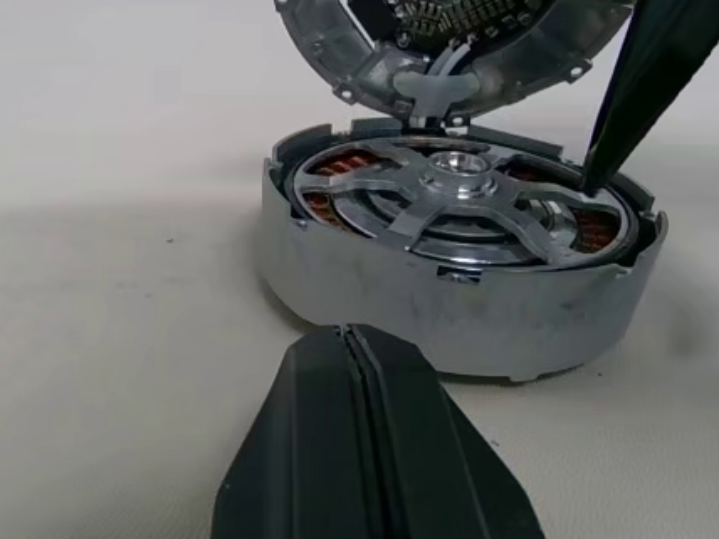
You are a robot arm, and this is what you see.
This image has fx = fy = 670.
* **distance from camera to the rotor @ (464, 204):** 152 mm
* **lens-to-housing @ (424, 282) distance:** 134 mm
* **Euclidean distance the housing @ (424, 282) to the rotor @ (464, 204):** 27 mm
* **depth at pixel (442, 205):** 151 mm
